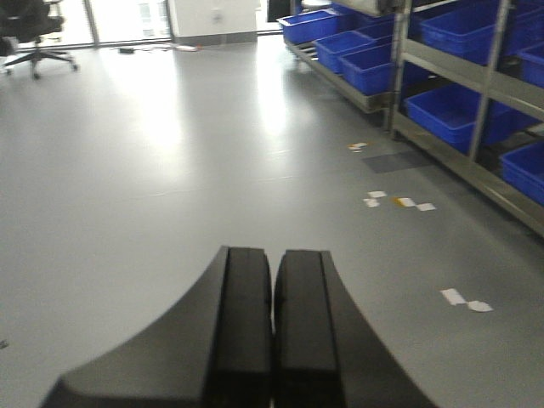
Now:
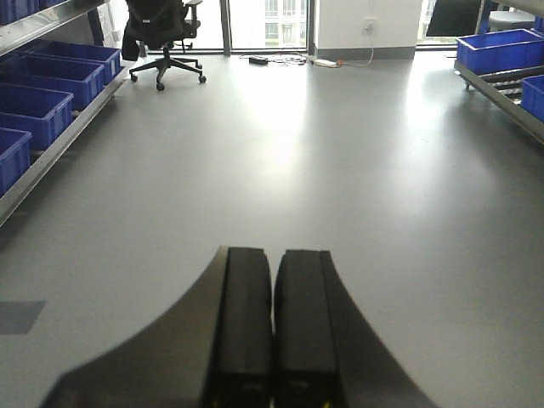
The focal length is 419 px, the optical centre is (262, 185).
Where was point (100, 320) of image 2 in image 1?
[33, 308]
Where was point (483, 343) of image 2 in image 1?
[378, 282]
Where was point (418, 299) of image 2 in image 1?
hidden
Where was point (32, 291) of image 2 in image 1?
out of view
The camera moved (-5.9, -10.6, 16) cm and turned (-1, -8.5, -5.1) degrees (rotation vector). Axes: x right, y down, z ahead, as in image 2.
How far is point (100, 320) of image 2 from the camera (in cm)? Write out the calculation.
Same point in image 1: (33, 308)
Lens distortion: small
Without the rotation = (33, 308) rotated by (1, 8.5, 5.1) degrees = (100, 276)
Disparity in y = 276 - 320 = -44 px
Pixels from centre = 276 - 185 = 91 px
Depth = (focal length * move down - pixels from centre * move ahead) / disparity = (419 * (-10.6) - 91 * 16) / (-44) = (-4441.4 - 1456) / (-44) = -5897.4 / (-44) = 134.0 cm
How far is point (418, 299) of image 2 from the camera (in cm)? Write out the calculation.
Same point in image 1: hidden, so can't triangulate
Depth: about 138.4 cm
